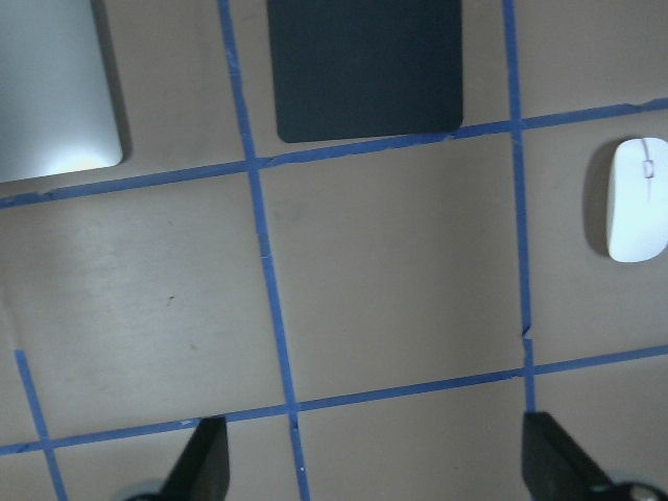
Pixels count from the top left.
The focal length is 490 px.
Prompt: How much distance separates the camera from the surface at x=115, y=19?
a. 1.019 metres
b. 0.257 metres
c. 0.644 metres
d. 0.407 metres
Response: d

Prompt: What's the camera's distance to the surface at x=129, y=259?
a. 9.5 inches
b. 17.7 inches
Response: b

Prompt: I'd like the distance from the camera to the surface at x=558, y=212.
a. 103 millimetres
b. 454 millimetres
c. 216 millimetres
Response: b

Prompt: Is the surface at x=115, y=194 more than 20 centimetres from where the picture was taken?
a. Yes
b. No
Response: a

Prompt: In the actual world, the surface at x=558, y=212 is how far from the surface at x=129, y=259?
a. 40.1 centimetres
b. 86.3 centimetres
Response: a

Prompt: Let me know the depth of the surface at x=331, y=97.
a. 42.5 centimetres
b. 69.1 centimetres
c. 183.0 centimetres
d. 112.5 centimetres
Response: a

